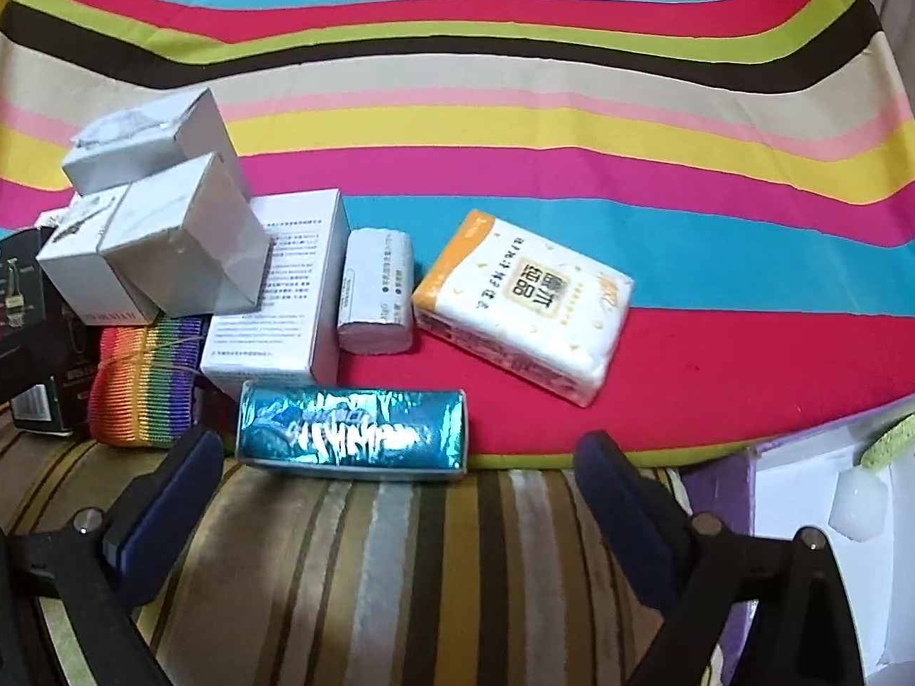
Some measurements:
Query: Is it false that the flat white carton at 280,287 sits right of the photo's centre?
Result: yes
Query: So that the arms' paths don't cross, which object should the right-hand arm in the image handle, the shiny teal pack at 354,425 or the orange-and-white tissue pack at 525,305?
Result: the orange-and-white tissue pack
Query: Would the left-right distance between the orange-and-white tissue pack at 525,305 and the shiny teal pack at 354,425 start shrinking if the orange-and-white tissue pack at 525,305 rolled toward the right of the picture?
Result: no
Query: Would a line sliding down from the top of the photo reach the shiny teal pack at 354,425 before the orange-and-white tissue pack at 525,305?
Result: no
